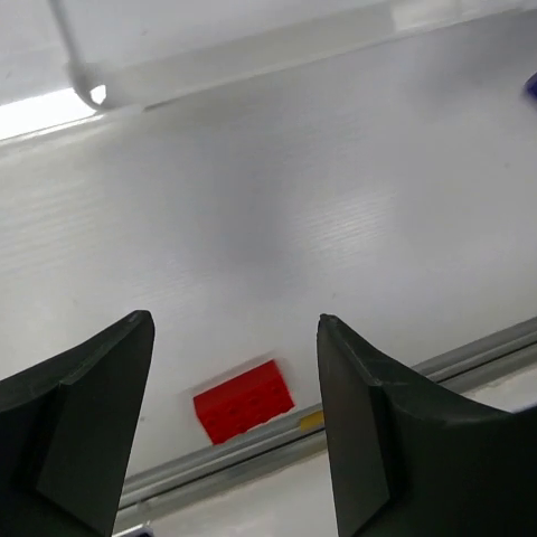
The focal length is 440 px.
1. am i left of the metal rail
no
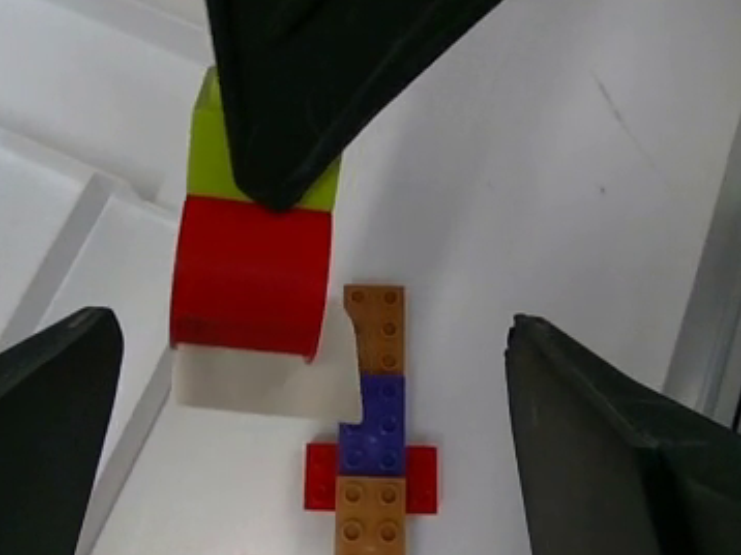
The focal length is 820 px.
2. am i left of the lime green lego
no
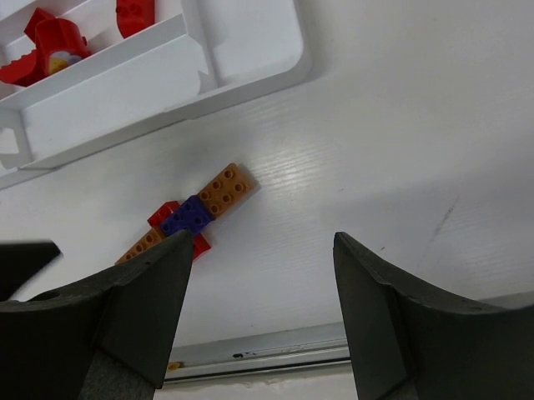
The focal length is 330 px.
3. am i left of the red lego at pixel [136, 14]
no
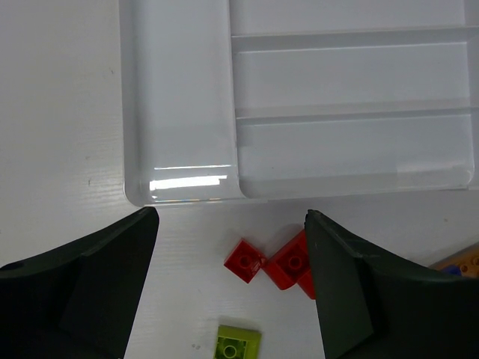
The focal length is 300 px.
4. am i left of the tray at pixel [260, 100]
yes
